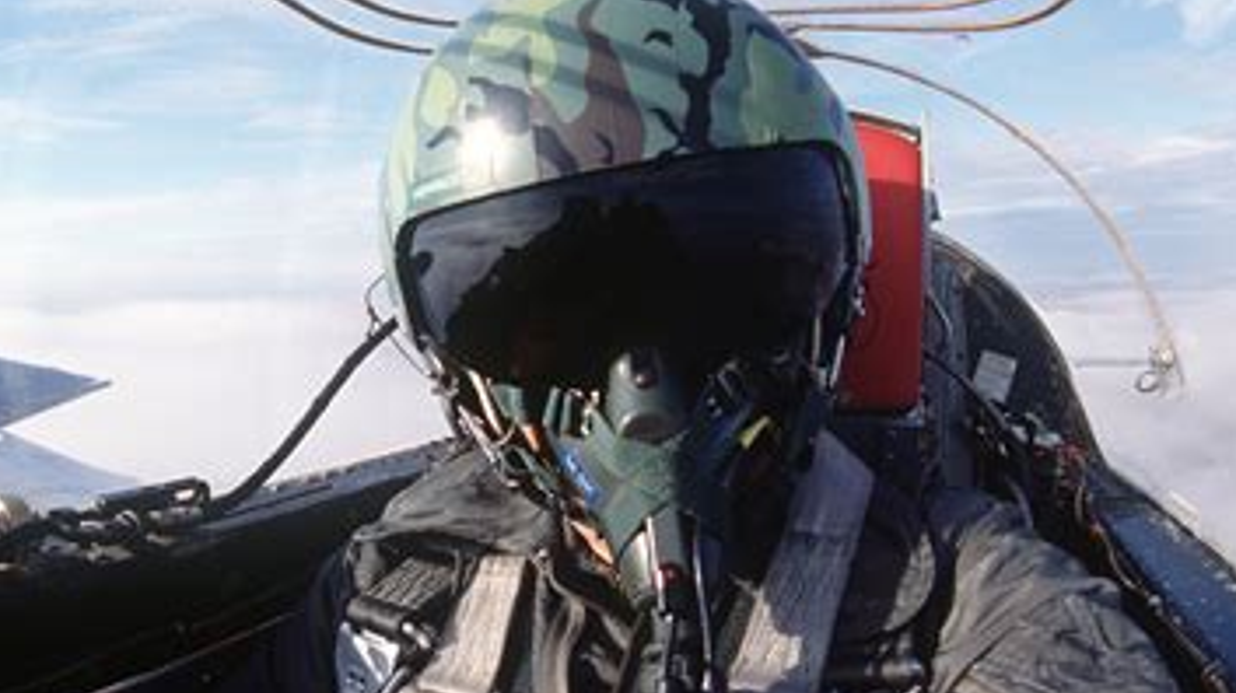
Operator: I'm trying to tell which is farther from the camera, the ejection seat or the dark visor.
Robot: The ejection seat, it's more distant.
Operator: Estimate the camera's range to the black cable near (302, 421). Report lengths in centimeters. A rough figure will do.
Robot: Estimated at 87 centimetres.
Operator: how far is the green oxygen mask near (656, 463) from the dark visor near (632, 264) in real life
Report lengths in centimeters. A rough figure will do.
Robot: It's about 10 centimetres.
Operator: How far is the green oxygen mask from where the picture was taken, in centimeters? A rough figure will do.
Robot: I'd estimate 66 centimetres.
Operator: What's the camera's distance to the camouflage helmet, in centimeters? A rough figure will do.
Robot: Roughly 72 centimetres.
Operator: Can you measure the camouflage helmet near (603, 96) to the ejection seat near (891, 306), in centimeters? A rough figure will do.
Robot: Around 31 centimetres.
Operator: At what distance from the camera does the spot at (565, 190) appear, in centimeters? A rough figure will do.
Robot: It's about 71 centimetres away.
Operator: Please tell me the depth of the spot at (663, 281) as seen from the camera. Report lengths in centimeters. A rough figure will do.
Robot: 69 centimetres from the camera.
